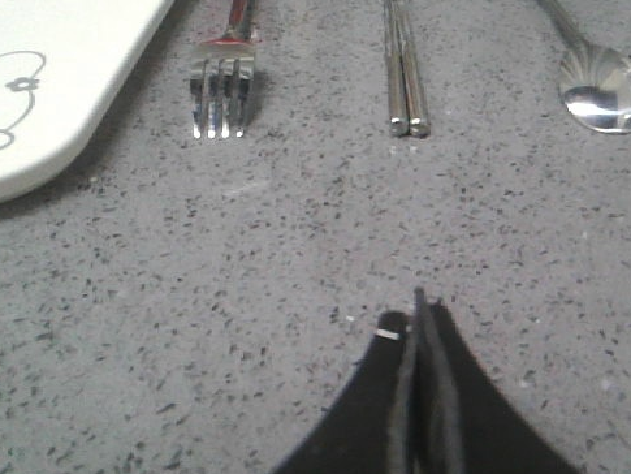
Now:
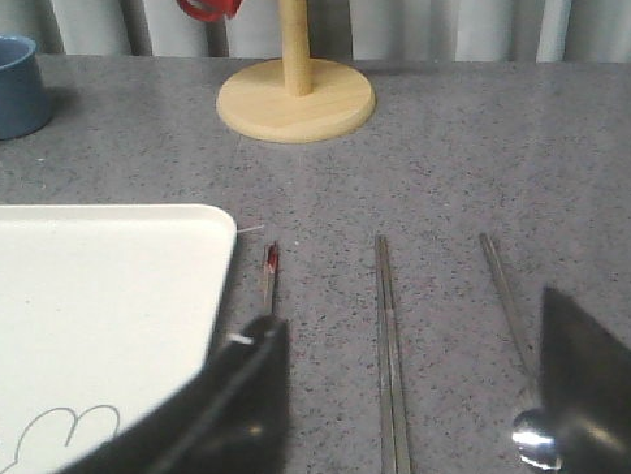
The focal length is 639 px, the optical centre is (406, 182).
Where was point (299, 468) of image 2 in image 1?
[280, 113]
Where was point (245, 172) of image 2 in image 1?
out of view
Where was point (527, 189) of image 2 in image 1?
out of view
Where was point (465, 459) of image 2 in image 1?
[496, 115]
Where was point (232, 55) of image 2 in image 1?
out of view
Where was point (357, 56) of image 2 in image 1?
out of view
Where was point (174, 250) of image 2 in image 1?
out of view
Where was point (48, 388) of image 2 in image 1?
out of view
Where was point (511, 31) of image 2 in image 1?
out of view
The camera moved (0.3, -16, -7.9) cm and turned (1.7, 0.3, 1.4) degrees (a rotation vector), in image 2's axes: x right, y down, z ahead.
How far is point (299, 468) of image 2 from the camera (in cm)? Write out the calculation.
Same point in image 1: (280, 113)
Lens distortion: small
With the camera's turn undone = (280, 113) rotated by (-1.7, -0.3, -1.4) degrees = (275, 135)
Parallax in y = 135 - 468 = -333 px
Pixels from centre = 135 - 182 = -47 px
Depth = (focal length · move down - pixels from centre · move ahead) / parallax = (639 · (-16) - (-47) · (-7.9)) / (-333) = (-10224 - 371.3) / (-333) = -10595.3 / (-333) = 31.8 cm
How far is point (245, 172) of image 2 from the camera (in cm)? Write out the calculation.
Same point in image 1: out of view, so can't triangulate
Depth by eye ≈ 52.1 cm
